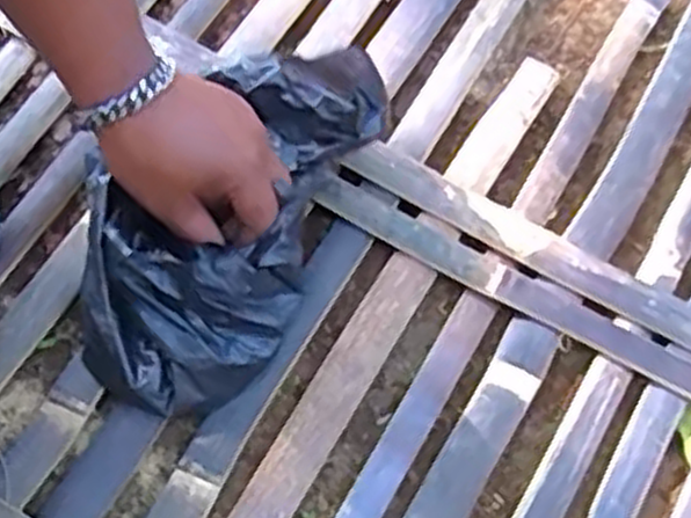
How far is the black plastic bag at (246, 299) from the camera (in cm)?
56.7
